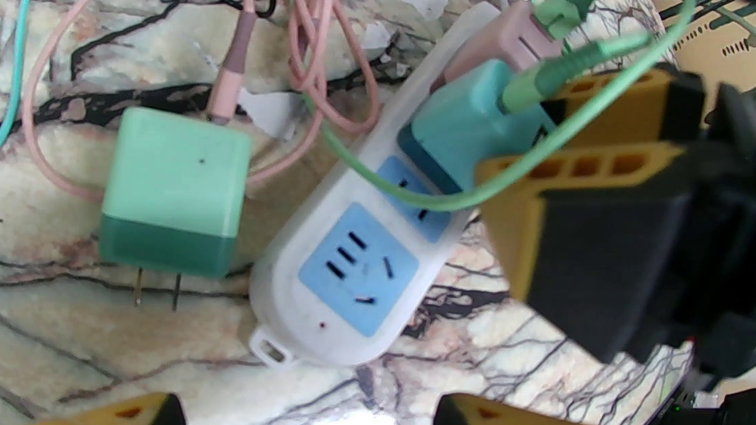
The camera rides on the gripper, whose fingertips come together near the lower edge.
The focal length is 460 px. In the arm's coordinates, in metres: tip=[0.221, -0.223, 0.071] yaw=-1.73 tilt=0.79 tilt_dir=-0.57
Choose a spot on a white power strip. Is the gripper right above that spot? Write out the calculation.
White power strip: pixel (339, 282)
Spot straight below the gripper: (218, 362)
Offset right in the picture ≈ 0.032 m
Offset up in the picture ≈ 0.028 m
Picture right, in the arm's axes = (cos(yaw), sin(yaw)) = (cos(-1.73), sin(-1.73)) = (-0.159, -0.987)
Picture up, in the arm's axes = (-sin(yaw), cos(yaw)) = (0.987, -0.159)
Move = offset right × picture right + offset up × picture up = 0.032 × (-0.159, -0.987) + 0.028 × (0.987, -0.159) = (0.023, -0.036) m
Target = tip + move = (0.221, -0.223) + (0.023, -0.036) = (0.244, -0.259) m
Distance to move = √(0.023² + (-0.036)²) = 0.043 m
Lined up (within 0.02 m)? 0.043 ≥ 0.02, so no
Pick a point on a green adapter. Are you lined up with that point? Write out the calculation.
Green adapter: pixel (174, 197)
Spot straight below the gripper: (218, 362)
Offset right in the picture ≈ -0.021 m
Offset up in the picture ≈ 0.051 m
Picture right, in the arm's axes = (cos(yaw), sin(yaw)) = (cos(-1.73), sin(-1.73)) = (-0.159, -0.987)
Picture up, in the arm's axes = (-sin(yaw), cos(yaw)) = (0.987, -0.159)
Move = offset right × picture right + offset up × picture up = -0.021 × (-0.159, -0.987) + 0.051 × (0.987, -0.159) = (0.054, 0.013) m
Target = tip + move = (0.221, -0.223) + (0.054, 0.013) = (0.275, -0.210) m
Distance to move = √(0.054² + 0.013²) = 0.056 m
Lined up (within 0.02 m)? 0.056 ≥ 0.02, so no
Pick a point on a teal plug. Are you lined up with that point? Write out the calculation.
Teal plug: pixel (463, 127)
Spot straight below the gripper: (218, 362)
Offset right in the picture ≈ 0.056 m
Offset up in the picture ≈ 0.072 m
Picture right, in the arm's axes = (cos(yaw), sin(yaw)) = (cos(-1.73), sin(-1.73)) = (-0.159, -0.987)
Picture up, in the arm's axes = (-sin(yaw), cos(yaw)) = (0.987, -0.159)
Move = offset right × picture right + offset up × picture up = 0.056 × (-0.159, -0.987) + 0.072 × (0.987, -0.159) = (0.062, -0.067) m
Target = tip + move = (0.221, -0.223) + (0.062, -0.067) = (0.283, -0.290) m
Distance to move = √(0.062² + (-0.067)²) = 0.091 m
Lined up (within 0.02 m)? 0.091 ≥ 0.02, so no
